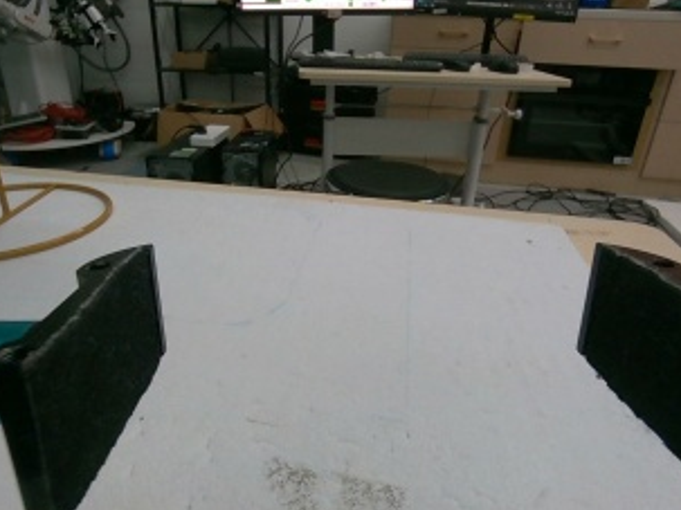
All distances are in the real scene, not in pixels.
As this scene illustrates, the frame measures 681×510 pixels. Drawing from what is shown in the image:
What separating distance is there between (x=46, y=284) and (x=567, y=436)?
0.301 m

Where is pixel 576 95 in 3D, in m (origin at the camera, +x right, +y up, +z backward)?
(1.176, 0.798, -2.470)

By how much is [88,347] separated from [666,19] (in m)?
2.767

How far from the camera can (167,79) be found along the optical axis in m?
3.161

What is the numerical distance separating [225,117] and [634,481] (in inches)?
102.61

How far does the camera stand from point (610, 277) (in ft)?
0.308

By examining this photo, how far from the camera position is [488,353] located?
0.865 feet

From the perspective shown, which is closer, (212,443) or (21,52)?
(212,443)

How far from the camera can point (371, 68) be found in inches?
59.26

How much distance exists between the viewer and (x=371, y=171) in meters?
1.312

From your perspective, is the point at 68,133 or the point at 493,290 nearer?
the point at 493,290

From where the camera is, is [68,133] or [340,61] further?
[68,133]

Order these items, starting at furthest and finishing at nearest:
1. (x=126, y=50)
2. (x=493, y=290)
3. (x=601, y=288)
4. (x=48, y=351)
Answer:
(x=126, y=50)
(x=493, y=290)
(x=601, y=288)
(x=48, y=351)

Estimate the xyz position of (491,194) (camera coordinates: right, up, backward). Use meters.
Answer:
(0.763, 0.309, -2.514)

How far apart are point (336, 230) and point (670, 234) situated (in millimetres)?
2201

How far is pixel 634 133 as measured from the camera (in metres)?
2.507

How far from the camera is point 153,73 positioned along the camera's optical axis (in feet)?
10.234

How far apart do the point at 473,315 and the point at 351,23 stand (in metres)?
2.898

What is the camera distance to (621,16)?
218.7 cm

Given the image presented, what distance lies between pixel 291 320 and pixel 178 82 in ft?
10.946

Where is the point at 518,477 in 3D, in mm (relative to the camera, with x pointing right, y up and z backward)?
(69, -87, -194)

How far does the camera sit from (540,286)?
1.088 feet

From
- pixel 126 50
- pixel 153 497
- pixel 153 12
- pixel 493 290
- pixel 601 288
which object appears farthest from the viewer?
pixel 126 50
